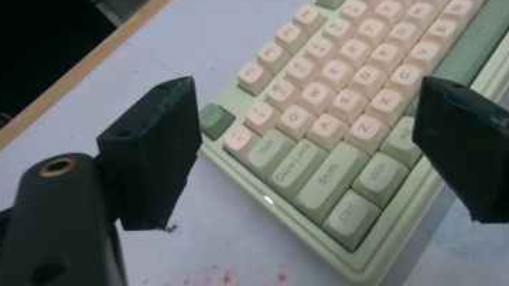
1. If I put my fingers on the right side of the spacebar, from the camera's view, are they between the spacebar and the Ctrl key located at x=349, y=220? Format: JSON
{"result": "no"}
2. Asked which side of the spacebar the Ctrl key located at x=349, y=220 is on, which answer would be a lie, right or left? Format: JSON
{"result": "right"}
